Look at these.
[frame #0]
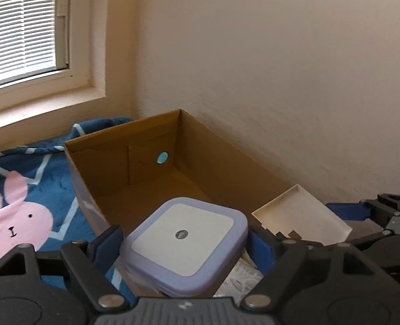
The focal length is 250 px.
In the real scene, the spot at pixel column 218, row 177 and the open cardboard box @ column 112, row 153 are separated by 17.8 centimeters, point to point.
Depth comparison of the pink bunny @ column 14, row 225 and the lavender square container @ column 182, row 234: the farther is the pink bunny.
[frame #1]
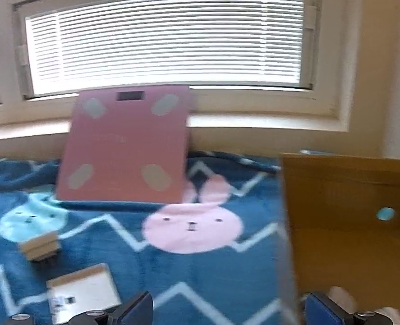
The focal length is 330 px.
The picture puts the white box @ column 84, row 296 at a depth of 39.8 centimeters.
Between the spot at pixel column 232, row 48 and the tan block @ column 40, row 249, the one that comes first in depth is the tan block @ column 40, row 249.
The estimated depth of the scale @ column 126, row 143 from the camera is 65.3 centimeters.
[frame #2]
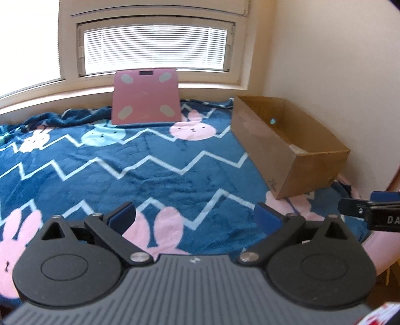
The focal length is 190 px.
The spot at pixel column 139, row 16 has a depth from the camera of 58.1 centimeters.
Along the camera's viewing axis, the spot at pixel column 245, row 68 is 76.9 centimeters out.
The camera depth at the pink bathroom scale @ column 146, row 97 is 66.4 centimeters.
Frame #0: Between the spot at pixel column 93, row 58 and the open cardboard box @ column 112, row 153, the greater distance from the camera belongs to the spot at pixel column 93, row 58.
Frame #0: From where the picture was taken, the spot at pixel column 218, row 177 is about 41.7 centimeters away.
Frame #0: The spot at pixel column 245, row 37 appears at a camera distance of 33.8 centimeters.
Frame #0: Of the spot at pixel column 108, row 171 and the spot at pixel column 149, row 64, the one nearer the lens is the spot at pixel column 108, row 171.
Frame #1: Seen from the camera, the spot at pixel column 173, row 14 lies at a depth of 68.6 centimeters.
